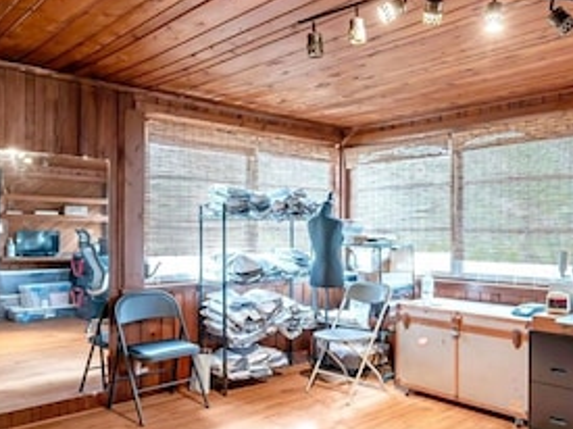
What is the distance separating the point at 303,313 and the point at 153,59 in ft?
7.84

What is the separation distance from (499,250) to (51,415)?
3.50 metres

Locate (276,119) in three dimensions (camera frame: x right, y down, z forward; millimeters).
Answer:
(-46, -875, 5160)

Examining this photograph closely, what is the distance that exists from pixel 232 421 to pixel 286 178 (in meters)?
2.38

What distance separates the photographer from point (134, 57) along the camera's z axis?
3.63m

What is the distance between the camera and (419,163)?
16.2ft

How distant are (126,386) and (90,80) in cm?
226

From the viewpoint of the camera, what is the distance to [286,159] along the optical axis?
5.30 m

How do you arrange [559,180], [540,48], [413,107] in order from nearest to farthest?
[540,48] < [559,180] < [413,107]

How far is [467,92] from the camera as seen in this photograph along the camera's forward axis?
4.06 m

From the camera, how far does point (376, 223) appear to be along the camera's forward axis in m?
5.36

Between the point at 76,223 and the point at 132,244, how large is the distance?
411 millimetres

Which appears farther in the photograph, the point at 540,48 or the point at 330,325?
the point at 330,325

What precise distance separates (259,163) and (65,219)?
1.70 metres

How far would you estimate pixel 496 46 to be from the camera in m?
3.03

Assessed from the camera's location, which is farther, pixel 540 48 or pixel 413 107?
pixel 413 107

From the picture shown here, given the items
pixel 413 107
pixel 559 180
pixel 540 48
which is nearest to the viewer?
pixel 540 48

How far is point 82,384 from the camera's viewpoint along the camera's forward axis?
13.5 feet

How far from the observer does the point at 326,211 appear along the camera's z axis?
15.1ft

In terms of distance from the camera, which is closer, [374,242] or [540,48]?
[540,48]

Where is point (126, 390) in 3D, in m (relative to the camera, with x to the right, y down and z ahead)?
(-1.15, 1.33, 4.30)

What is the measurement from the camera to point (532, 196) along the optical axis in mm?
4021

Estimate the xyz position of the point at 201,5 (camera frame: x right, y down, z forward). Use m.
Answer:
(-0.38, -1.00, 2.74)
